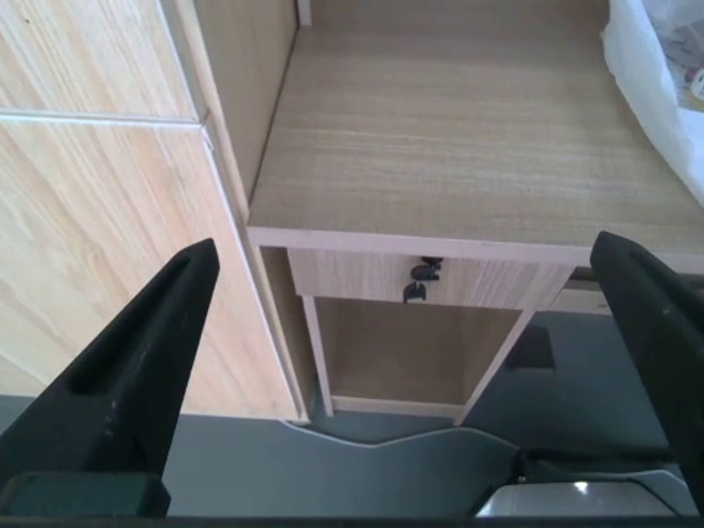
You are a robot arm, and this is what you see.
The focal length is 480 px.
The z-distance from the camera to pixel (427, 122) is 502 mm.
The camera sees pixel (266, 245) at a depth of 444 mm.
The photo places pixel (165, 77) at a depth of 307 mm.
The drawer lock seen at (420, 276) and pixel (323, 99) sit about 220 mm from each other.
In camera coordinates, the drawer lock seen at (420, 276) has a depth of 461 mm.
